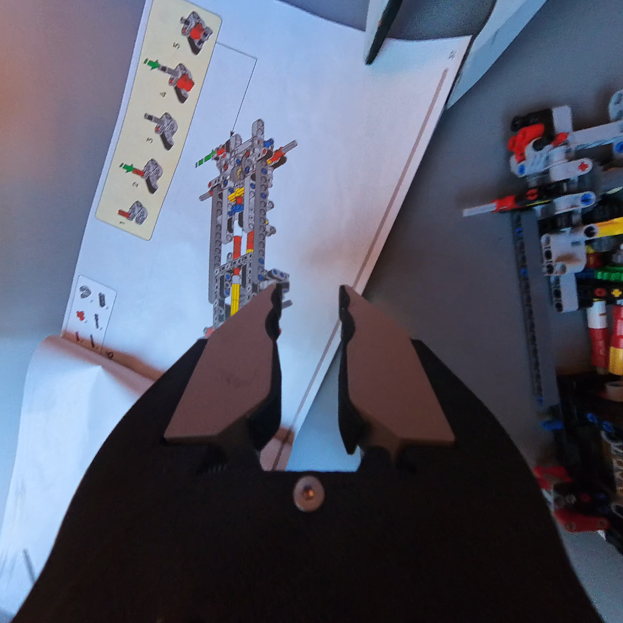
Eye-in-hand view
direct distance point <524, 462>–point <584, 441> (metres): 0.15
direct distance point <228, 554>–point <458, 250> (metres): 0.18
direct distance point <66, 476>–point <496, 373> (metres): 0.32
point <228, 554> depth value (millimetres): 43
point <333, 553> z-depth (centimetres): 4
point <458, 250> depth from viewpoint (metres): 0.16
